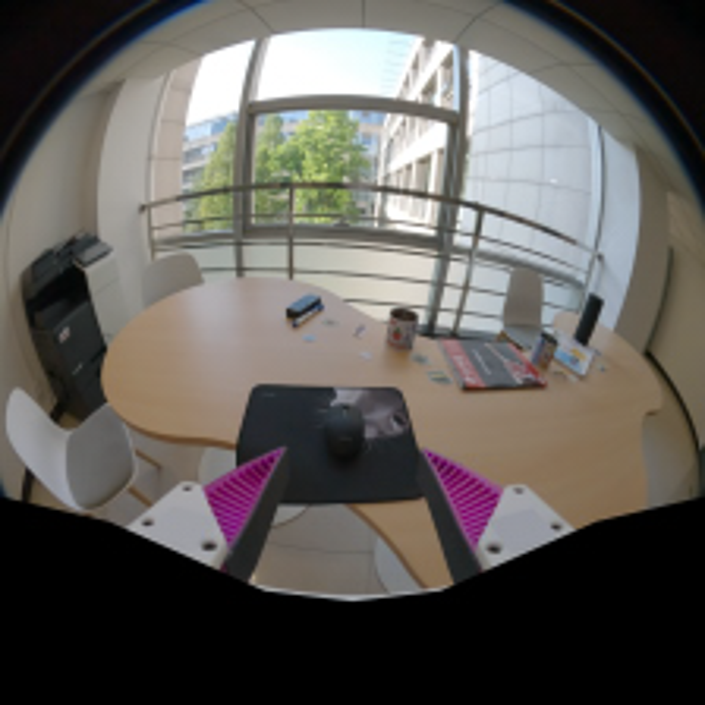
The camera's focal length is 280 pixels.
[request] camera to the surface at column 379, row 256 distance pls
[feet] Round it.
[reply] 6 feet
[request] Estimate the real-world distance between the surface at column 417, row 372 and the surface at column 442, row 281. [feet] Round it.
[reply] 5 feet
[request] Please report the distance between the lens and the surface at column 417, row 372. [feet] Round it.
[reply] 2 feet
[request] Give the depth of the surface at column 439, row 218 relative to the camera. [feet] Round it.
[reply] 6 feet
